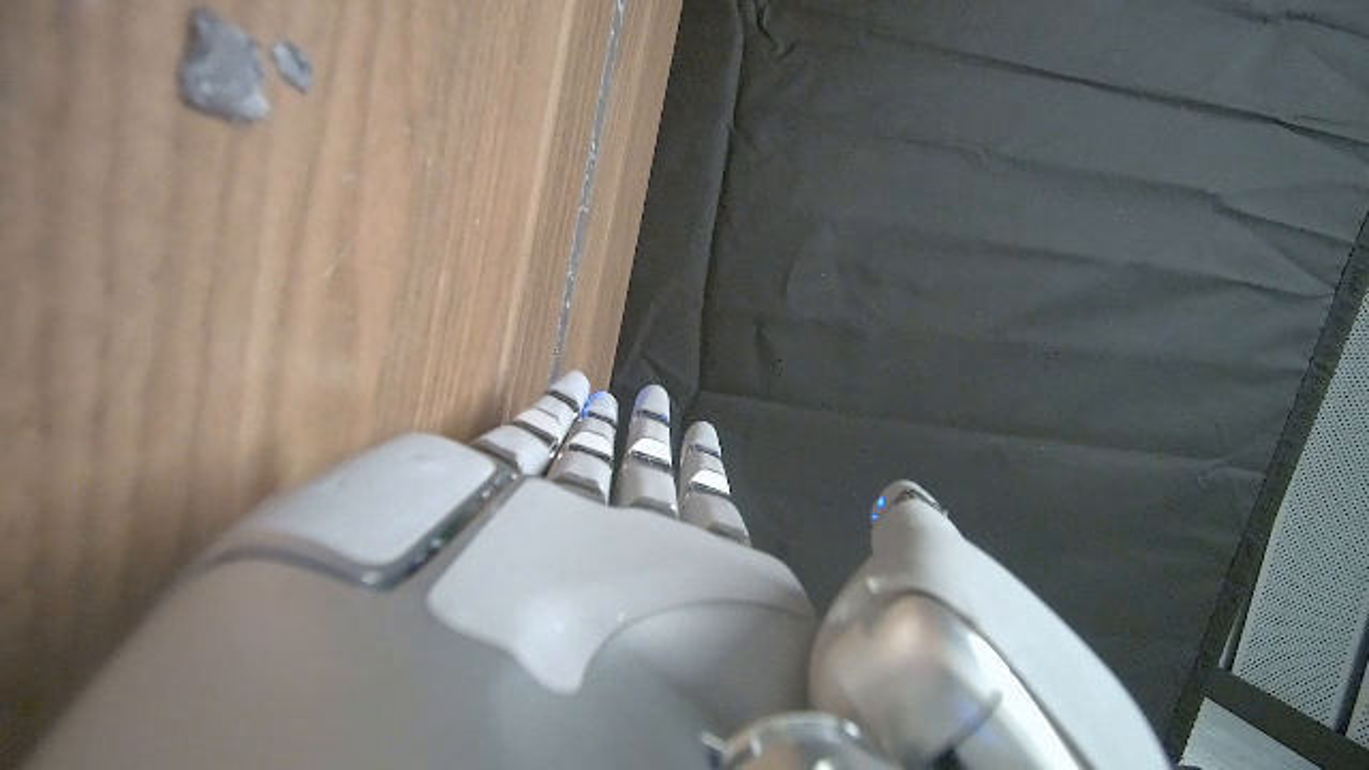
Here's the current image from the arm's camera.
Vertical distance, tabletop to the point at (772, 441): 19.7 cm
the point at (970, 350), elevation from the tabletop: 39.4 cm
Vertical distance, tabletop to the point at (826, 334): 22.8 cm
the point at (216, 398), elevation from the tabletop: 0.0 cm
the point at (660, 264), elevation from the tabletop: 3.0 cm
